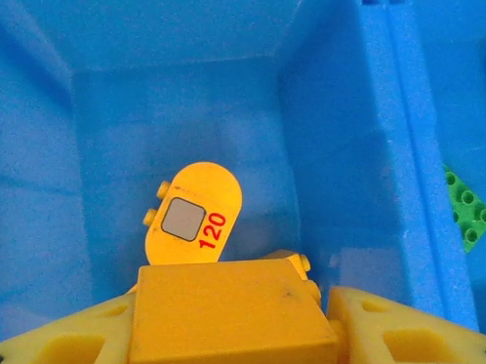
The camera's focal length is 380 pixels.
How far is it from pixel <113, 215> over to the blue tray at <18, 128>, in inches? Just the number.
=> 3.4
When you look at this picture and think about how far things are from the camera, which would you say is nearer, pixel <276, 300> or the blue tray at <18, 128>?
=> pixel <276, 300>
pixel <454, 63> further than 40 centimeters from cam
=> nope
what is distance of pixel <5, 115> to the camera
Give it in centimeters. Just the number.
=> 13.7
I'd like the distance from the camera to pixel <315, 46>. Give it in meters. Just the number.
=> 0.175
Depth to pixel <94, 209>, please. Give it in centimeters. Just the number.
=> 22.0
